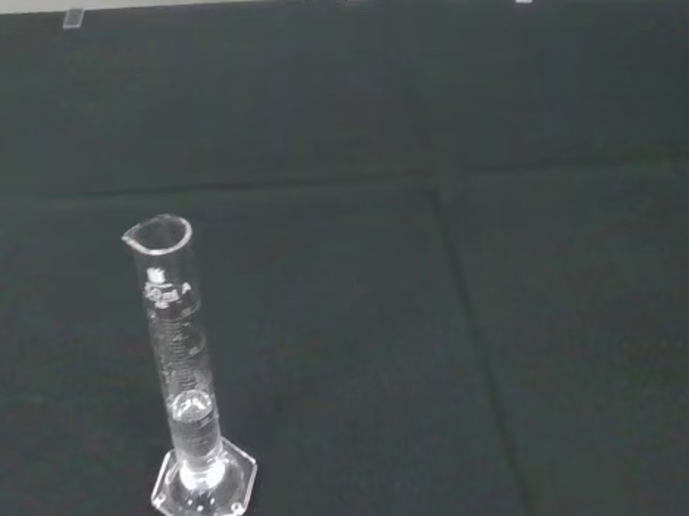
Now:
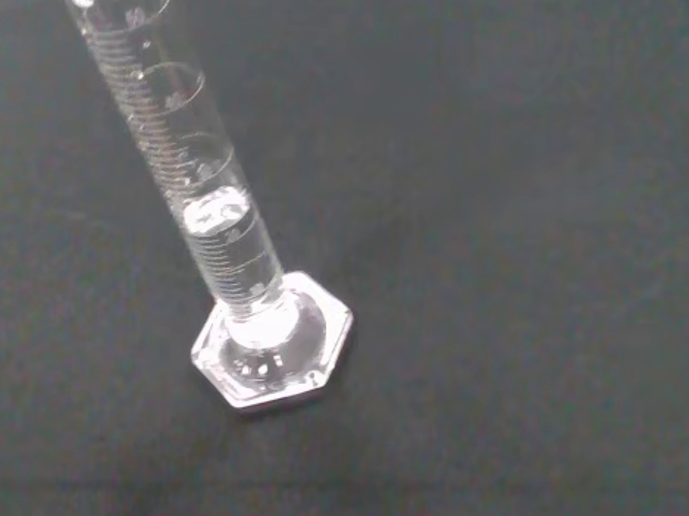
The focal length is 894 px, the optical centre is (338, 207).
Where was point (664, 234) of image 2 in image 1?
[440, 406]
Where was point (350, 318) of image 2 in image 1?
[256, 467]
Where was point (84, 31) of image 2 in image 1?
[153, 316]
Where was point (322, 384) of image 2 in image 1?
[242, 512]
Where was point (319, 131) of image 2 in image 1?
[214, 332]
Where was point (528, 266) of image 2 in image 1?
[363, 429]
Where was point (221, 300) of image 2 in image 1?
[185, 461]
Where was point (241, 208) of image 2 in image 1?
[210, 405]
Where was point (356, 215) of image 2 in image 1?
[249, 394]
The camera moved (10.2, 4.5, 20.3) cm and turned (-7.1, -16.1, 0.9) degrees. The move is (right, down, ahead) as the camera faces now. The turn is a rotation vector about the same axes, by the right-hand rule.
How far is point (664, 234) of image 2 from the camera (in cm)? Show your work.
Match in image 1: (440, 406)
Lens distortion: small
Without the rotation = (440, 406) rotated by (7.1, 16.1, -0.9) degrees = (708, 298)
Parallax in y = 298 - 234 = 64 px
Pixels from centre = 298 - 207 = 91 px
Depth = (focal length × move down - pixels from centre × move ahead) / parallax = (894 × 4.5 - 91 × 20.3) / 64 = (4023 - 1847.3) / 64 = 2175.7 / 64 = 34.0 cm
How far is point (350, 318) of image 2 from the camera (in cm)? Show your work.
Match in image 1: (256, 467)
Lens distortion: small
Without the rotation = (256, 467) rotated by (7.1, 16.1, -0.9) degrees = (512, 352)
Parallax in x = 512 - 350 = 162 px
Pixels from centre = 512 - 338 = 174 px
Depth = (focal length × move right - pixels from centre × move ahead) / parallax = (894 × 10.2 - 174 × 20.3) / 162 = (9118.8 - 3532.2) / 162 = 5586.6 / 162 = 34.5 cm
